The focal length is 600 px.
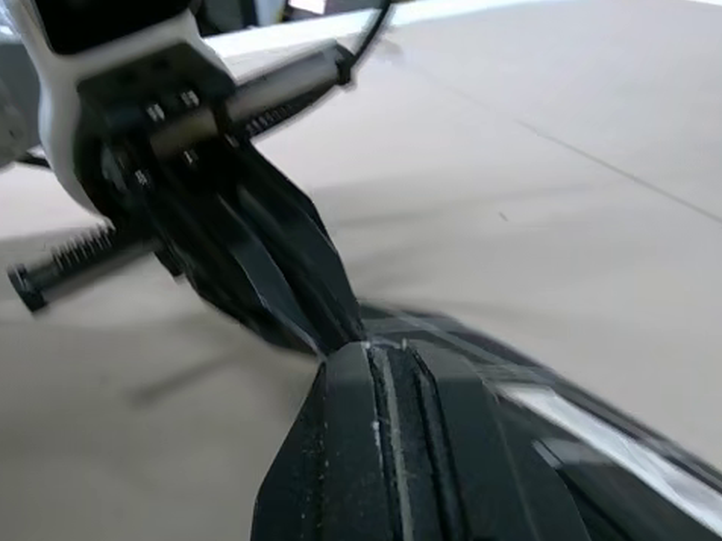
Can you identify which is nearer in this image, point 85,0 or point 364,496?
point 364,496

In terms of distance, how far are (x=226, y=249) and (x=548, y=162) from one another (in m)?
0.295

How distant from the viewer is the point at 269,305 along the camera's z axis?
13.1 centimetres

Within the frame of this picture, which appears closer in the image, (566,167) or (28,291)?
(28,291)

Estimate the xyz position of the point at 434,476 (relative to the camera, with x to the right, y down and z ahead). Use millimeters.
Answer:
(8, 22, 62)

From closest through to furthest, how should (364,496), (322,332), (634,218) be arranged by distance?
(364,496), (322,332), (634,218)

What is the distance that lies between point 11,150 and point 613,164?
334mm

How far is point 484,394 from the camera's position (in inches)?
2.90

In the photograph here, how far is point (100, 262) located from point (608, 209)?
26.8 centimetres

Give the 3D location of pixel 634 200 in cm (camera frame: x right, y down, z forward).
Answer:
(15.3, -3.8, 34.0)

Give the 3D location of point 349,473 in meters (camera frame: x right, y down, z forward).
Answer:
(-0.001, 0.021, 0.061)

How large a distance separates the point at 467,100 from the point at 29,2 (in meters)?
0.391

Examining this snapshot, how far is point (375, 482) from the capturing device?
2.37 inches

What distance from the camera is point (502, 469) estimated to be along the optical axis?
6.2 cm

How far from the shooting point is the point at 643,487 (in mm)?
86

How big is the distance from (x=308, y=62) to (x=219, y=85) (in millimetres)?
31

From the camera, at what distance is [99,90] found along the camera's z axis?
16.2 cm

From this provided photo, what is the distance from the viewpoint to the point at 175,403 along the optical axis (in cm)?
22.4

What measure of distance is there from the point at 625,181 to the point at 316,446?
1.129 feet

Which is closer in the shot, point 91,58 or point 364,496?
point 364,496

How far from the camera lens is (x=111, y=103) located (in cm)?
15.8

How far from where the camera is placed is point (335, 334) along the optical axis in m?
0.127

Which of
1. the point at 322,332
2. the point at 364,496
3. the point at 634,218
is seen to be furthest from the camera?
the point at 634,218
